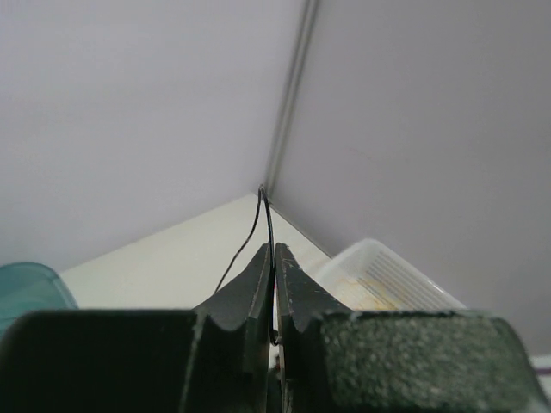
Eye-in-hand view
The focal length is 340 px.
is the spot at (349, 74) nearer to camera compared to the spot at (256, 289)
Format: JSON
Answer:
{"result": false}
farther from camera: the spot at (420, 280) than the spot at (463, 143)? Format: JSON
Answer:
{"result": true}
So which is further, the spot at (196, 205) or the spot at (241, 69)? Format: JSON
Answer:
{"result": "spot at (196, 205)"}
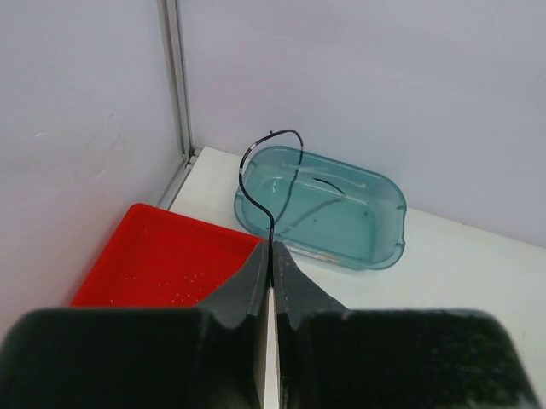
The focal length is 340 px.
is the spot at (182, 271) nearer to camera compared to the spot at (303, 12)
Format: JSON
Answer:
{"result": false}
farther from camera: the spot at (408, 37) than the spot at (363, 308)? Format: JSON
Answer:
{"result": false}
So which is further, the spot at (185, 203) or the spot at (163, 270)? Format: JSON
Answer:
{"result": "spot at (185, 203)"}
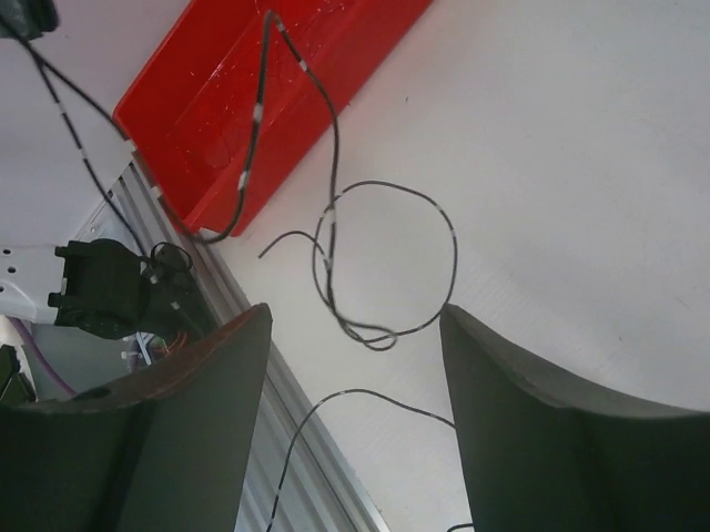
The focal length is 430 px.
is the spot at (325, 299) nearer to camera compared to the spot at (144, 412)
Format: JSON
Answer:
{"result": false}
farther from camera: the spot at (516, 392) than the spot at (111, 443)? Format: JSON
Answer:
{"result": true}
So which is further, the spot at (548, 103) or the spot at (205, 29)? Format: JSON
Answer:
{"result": "spot at (205, 29)"}
